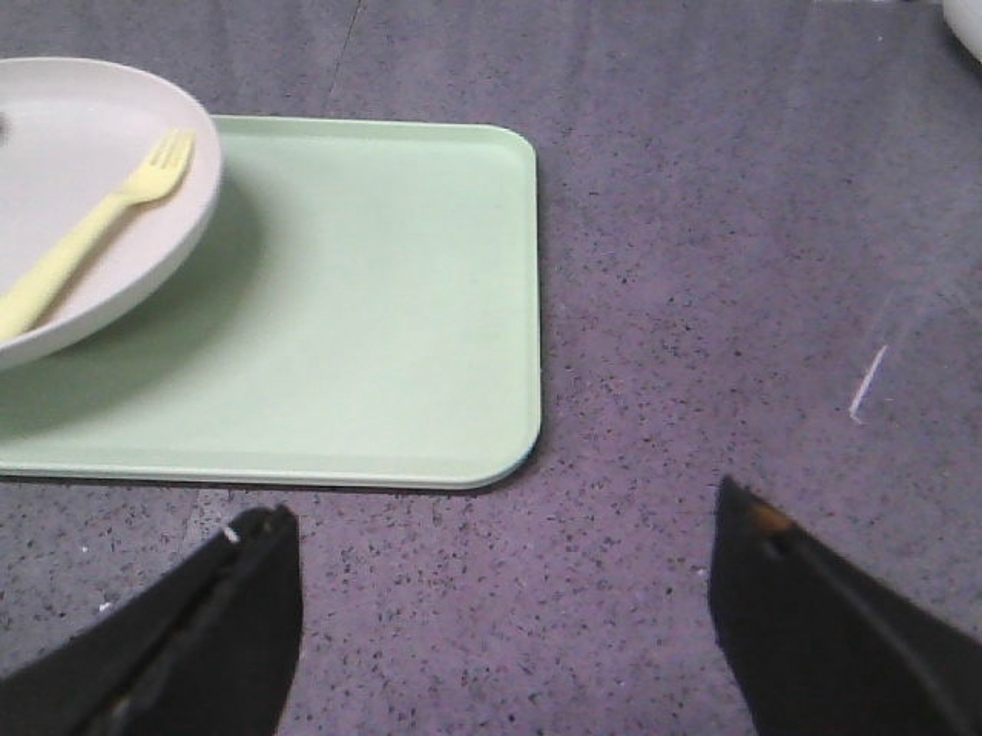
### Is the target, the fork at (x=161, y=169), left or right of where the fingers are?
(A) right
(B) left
B

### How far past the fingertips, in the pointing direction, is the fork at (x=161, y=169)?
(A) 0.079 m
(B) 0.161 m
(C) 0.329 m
C

